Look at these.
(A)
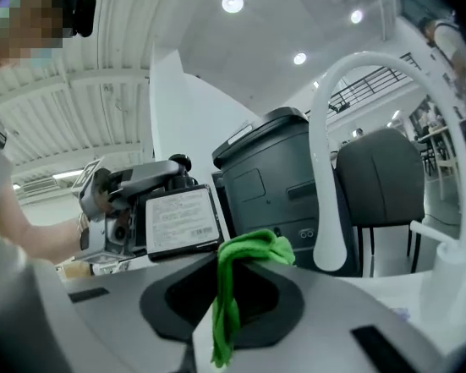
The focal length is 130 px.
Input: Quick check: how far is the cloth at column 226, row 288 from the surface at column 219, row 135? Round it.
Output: 2.1 meters
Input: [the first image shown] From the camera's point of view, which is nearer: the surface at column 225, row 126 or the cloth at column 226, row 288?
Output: The cloth at column 226, row 288
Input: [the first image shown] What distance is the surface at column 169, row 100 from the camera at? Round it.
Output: 0.6 meters
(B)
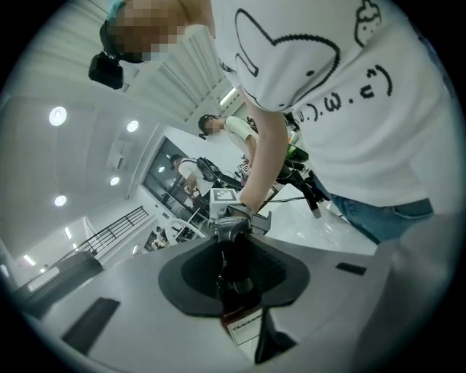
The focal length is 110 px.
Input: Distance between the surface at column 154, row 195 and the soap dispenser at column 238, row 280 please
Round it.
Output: 7.3 meters
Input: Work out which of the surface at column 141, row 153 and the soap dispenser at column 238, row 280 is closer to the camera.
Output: The soap dispenser at column 238, row 280
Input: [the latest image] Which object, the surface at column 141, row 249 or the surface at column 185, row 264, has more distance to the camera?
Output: The surface at column 141, row 249
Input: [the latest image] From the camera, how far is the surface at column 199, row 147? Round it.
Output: 4.6 meters
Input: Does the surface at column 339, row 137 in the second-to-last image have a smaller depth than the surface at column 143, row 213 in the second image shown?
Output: Yep
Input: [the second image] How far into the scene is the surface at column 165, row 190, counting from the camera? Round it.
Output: 5.7 meters
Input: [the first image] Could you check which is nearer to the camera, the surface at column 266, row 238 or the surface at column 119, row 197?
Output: The surface at column 266, row 238
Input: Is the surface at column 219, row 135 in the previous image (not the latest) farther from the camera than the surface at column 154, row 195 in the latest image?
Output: Nope
